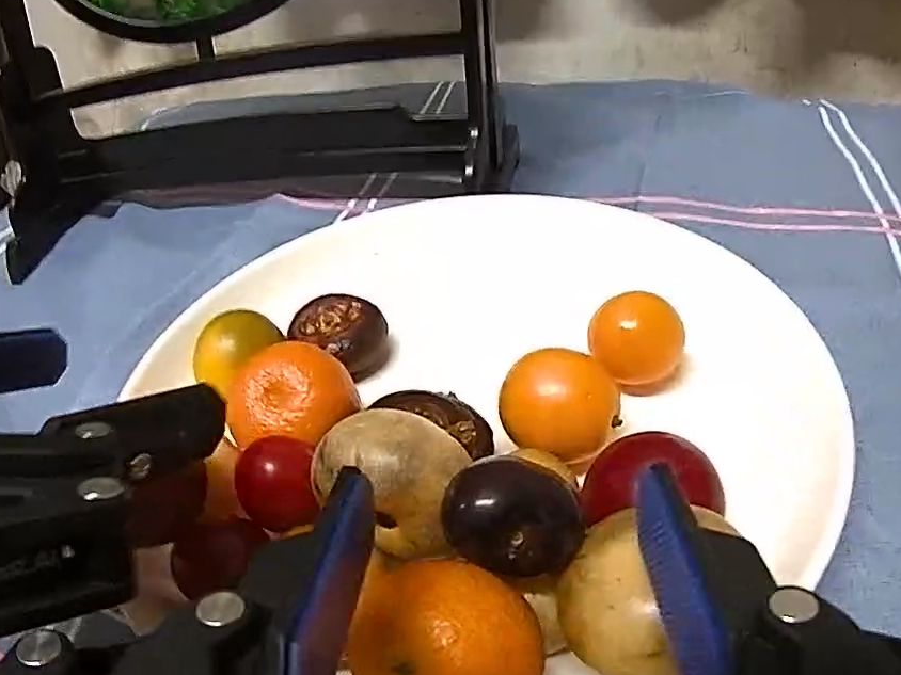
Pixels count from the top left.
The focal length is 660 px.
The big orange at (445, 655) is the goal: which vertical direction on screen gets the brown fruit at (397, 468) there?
down
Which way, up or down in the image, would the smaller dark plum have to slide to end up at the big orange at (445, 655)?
down
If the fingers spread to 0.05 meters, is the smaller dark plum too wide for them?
Nope
